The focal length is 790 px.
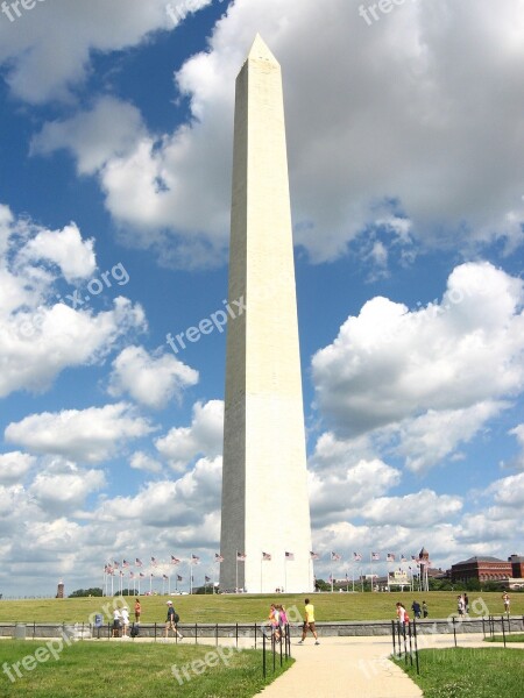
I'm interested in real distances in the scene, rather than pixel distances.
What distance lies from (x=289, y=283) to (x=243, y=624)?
1451 inches

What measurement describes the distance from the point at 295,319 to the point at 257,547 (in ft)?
62.4

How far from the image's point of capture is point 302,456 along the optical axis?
6384cm

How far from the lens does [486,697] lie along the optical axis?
15188 mm

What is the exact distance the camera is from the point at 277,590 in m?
58.9

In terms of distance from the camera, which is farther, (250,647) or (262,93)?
(262,93)

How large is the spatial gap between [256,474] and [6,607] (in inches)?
804

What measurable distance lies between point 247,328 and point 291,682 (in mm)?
46405

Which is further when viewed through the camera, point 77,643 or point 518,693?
point 77,643

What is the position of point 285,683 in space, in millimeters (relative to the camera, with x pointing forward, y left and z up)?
(18203, -553, -7758)

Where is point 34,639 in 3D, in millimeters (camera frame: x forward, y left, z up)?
(31766, 9206, -11748)

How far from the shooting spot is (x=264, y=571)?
59.8 metres

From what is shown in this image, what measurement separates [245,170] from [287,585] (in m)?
34.9

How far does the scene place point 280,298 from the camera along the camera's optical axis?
65938mm

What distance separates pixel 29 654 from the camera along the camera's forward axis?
23.4m

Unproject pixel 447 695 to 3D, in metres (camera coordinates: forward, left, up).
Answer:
(15.66, -3.70, -6.90)

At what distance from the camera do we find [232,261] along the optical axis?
68312mm

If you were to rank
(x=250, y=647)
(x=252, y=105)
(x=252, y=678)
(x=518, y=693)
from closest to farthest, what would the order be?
(x=518, y=693)
(x=252, y=678)
(x=250, y=647)
(x=252, y=105)

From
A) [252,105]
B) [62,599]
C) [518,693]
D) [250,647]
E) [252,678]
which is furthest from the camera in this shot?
[252,105]

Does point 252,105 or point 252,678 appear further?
point 252,105

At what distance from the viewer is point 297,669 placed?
21109mm

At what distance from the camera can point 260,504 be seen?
60.6m

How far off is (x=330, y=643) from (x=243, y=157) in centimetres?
4825
